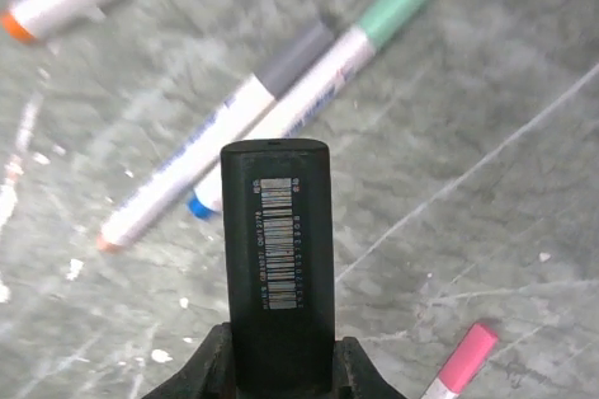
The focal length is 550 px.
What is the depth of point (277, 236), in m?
0.127
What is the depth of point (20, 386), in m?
0.255
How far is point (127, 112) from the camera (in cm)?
21.4
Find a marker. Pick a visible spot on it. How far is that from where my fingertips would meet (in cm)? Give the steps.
Where the fingertips would meet: at (293, 349), depth ~ 14.9 cm
Marker: at (265, 85), depth ~ 20.1 cm
Ahead = object depth - fingertip depth = 20.1 - 14.9 = 5.2 cm
Right of the fingertips ~ -1.2 cm
Down from the fingertips ~ -8.9 cm
Straight-line distance = sqrt(ahead**2 + right**2 + down**2) = sqrt(5.2**2 + (-1.2)**2 + (-8.9)**2) = 10.4 cm
